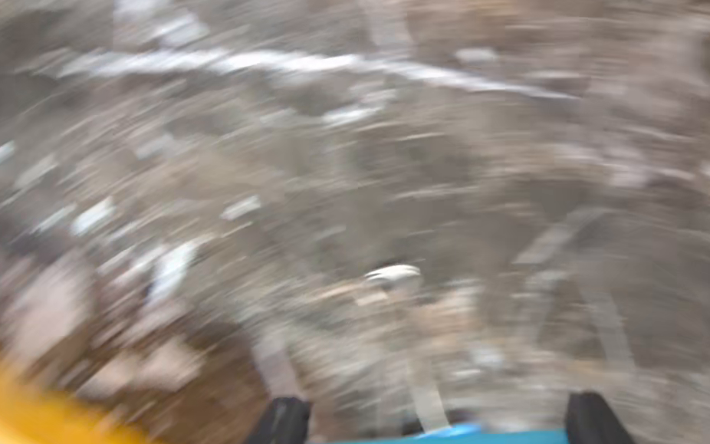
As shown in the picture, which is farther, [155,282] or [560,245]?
[155,282]

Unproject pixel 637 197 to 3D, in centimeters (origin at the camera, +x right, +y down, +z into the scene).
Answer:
(13.0, -1.0, 22.3)

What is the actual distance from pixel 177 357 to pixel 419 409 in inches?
4.31

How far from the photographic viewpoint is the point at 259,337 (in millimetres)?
249

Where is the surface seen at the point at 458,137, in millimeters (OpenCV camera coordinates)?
(50, -38, 239)

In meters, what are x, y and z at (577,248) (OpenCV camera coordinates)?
(0.101, 0.011, 0.226)

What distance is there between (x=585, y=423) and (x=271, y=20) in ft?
0.75

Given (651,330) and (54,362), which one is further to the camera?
(54,362)

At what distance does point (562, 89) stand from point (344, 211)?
117 mm

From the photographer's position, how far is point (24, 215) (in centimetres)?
27.3

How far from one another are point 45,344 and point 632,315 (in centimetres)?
26.4

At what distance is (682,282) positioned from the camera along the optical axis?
0.22 meters

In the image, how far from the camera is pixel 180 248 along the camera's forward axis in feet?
0.85

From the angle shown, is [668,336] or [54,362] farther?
[54,362]

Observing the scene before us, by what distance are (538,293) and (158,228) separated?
17.8cm

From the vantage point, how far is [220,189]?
25.7cm

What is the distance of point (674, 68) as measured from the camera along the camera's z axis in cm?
22.2

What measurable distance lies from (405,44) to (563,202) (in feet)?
0.34

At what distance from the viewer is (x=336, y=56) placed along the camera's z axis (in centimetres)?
25.2

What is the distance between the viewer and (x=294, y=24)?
0.26m

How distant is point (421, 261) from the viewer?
238mm
